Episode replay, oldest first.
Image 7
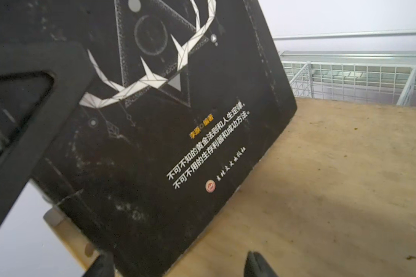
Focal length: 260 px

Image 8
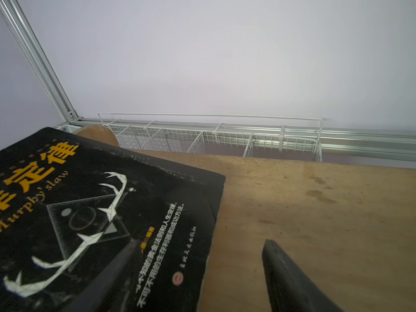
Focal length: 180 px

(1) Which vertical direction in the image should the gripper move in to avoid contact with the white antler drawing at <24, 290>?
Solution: up
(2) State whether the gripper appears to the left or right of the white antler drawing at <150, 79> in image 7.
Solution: right
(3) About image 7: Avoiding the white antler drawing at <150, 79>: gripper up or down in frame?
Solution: down
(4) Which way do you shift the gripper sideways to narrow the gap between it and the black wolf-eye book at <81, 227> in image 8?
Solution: left
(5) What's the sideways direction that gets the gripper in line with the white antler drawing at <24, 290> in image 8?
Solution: left
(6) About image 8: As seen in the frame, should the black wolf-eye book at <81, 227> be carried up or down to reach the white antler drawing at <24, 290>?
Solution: down
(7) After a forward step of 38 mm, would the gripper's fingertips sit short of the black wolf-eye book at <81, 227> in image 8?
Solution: no
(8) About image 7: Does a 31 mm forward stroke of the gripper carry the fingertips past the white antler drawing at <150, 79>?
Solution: no
